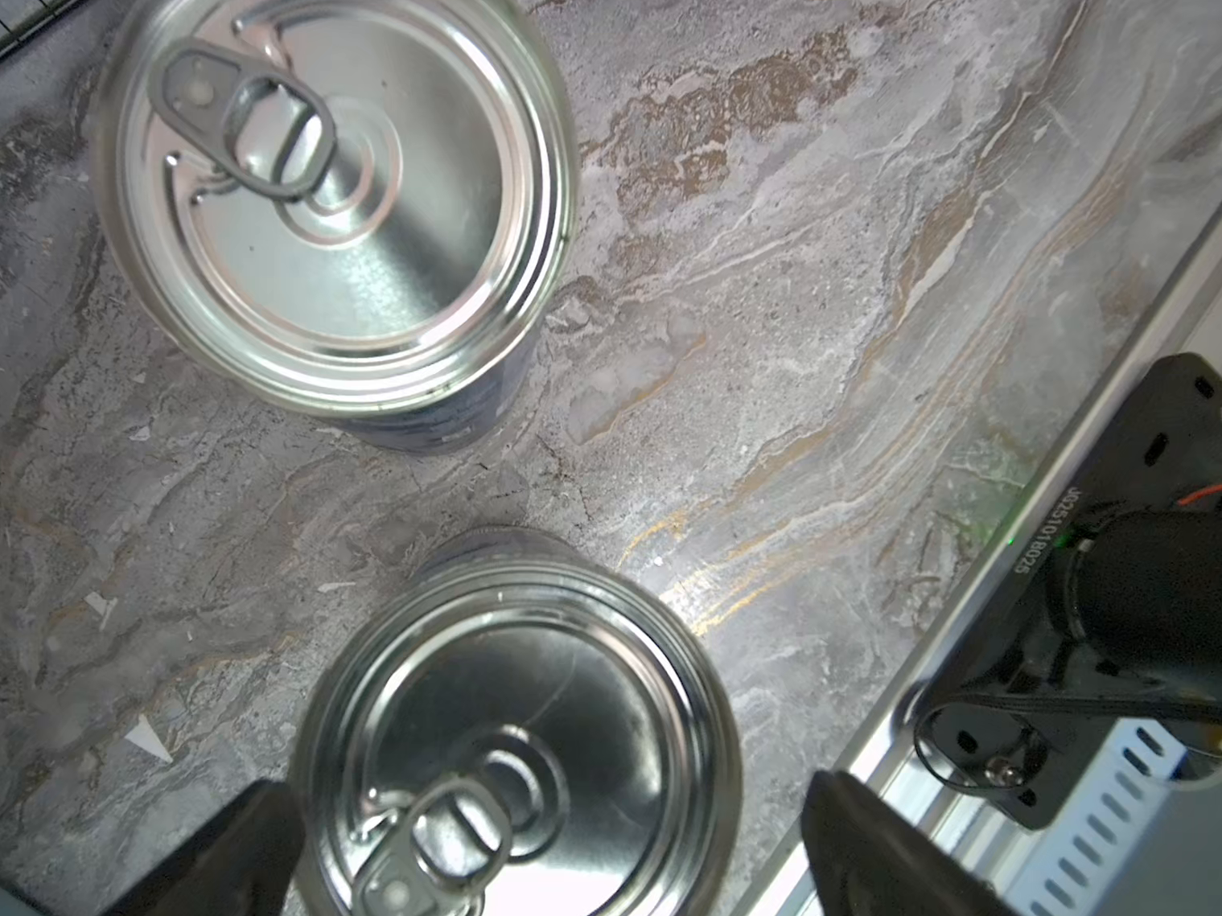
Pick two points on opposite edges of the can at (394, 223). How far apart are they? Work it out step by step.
Actual span ≈ 8.2 cm
Edge pixels: (102, 223), (573, 223)
Apparent span = 573 − 102 = 471 px
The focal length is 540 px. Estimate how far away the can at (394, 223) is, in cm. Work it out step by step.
Depth = focal length × actual span ÷ apparent span = 540 × 8.2 ÷ 471 = 9.4 cm
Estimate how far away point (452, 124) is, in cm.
10.1
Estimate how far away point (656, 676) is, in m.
0.10
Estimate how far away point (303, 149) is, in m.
0.10
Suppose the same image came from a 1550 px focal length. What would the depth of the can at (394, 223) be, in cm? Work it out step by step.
Depth = focal length × actual span ÷ apparent span = 1550 × 8.2 ÷ 471 = 27.0 cm
